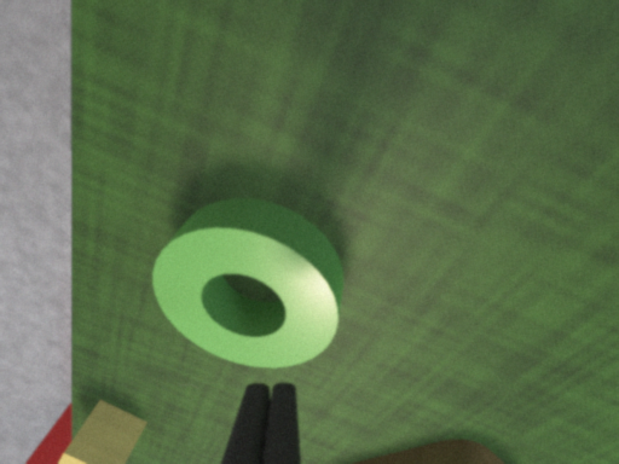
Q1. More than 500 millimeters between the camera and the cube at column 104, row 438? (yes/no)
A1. No

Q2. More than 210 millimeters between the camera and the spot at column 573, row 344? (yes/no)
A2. No

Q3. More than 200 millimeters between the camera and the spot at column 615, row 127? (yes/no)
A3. No

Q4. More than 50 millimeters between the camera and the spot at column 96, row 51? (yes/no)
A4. Yes

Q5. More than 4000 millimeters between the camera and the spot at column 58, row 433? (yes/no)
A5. No

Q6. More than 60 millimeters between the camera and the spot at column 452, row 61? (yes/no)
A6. Yes

